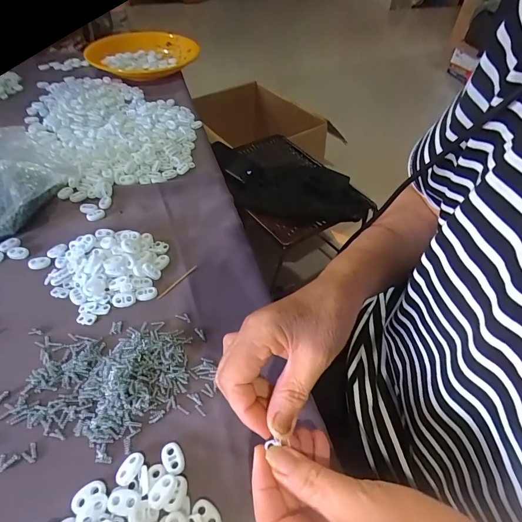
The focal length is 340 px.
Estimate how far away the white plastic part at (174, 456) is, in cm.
25.9
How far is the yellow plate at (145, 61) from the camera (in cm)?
76.3
